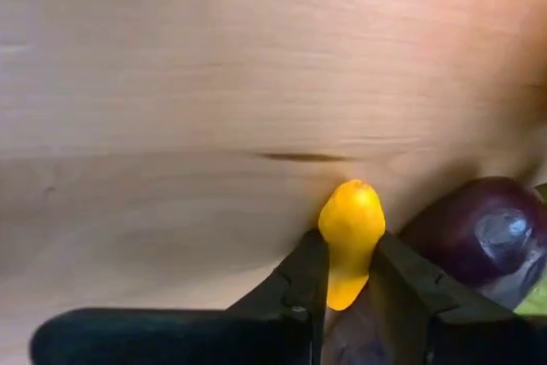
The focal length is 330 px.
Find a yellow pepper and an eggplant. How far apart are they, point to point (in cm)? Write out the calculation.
Yellow pepper: pixel (351, 216), depth ≈ 9.4 cm
Eggplant: pixel (481, 232), depth ≈ 10.3 cm
Difference across the image ≈ 4.2 cm
Depth difference = 10.3 − 9.4 = 0.9 cm
Total distance = √(difference across the image² + depth difference²) = √(4.2² + 0.9²) = 4.3 cm
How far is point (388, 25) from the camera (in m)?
0.069
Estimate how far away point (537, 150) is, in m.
0.128
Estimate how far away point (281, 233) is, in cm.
10.3
